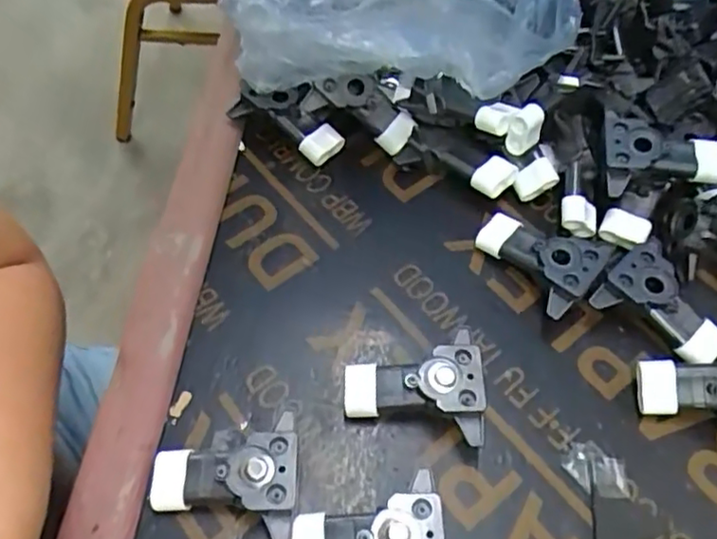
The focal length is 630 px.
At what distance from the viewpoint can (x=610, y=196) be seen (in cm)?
35.6

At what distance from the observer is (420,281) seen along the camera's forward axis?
0.351 m

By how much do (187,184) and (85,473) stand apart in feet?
0.550

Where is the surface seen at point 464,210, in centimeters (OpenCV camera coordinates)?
(6.2, -3.5, 37.3)

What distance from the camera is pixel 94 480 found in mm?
282

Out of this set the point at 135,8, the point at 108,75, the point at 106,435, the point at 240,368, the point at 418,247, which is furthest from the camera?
the point at 108,75

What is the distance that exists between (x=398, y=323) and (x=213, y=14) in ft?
3.589

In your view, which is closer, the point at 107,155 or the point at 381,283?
the point at 381,283

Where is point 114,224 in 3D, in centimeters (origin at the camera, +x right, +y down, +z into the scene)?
(-50.3, -9.3, 130.0)

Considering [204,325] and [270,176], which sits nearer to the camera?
[204,325]

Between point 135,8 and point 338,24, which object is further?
point 135,8

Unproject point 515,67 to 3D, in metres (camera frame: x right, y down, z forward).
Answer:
(0.087, -0.111, 0.348)

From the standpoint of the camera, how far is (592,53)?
0.376m

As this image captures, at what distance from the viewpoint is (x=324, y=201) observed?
1.240 feet

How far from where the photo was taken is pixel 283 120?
38.8 cm

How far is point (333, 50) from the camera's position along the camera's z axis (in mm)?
321

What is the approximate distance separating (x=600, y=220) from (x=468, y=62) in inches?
4.86

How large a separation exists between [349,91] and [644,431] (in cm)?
24.2

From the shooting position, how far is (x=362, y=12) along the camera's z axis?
0.300m

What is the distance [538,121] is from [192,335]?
221mm

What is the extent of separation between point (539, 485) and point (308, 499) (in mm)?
108

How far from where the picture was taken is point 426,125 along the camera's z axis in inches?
15.34

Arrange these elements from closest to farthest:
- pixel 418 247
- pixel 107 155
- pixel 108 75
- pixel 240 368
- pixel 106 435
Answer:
pixel 106 435, pixel 240 368, pixel 418 247, pixel 107 155, pixel 108 75
